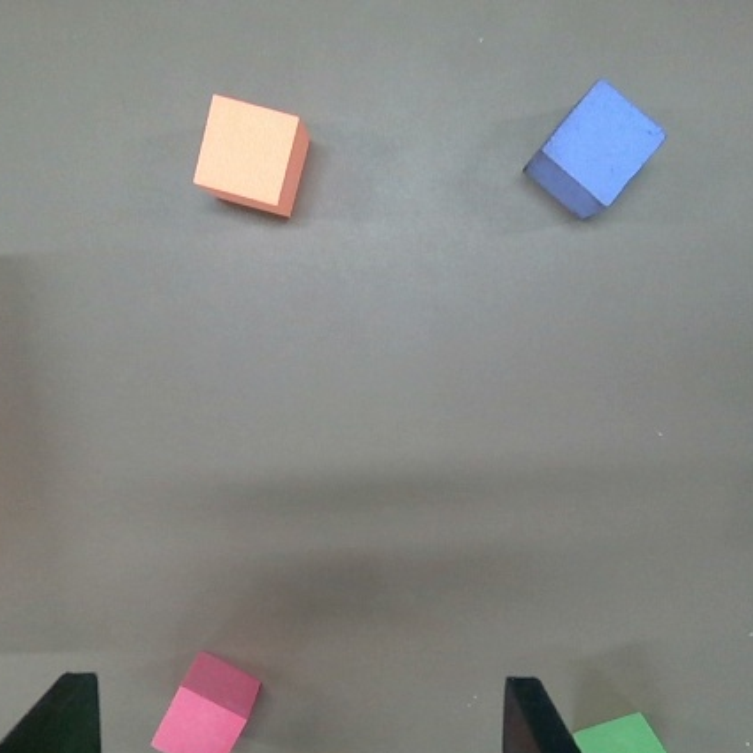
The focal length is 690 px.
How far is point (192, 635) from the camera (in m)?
0.58
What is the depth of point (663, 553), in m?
0.55
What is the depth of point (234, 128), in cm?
45.6
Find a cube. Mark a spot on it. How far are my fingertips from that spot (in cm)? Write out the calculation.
Where the fingertips would meet: at (304, 692), depth ≈ 16.4 cm
Cube: at (254, 149), depth ≈ 45.7 cm
Forward = object depth − fingertip depth = 45.7 − 16.4 = 29.3 cm
Right of the fingertips ≈ -5.2 cm
Down from the fingertips ≈ -25.2 cm
Total distance = √(forward² + right² + down²) = √(29.3² + (-5.2)² + (-25.2)²) = 39.0 cm
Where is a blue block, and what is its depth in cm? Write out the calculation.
Position in the image: (603, 142)
Opposite edges: (562, 124), (628, 180)
Size in the image = √((628 − 562)² + (180 − 124)²) = 87 px
Actual size ≈ 5.7 cm
Depth = focal length × actual size / size in the image = 690 × 5.7 / 87 = 45.2 cm
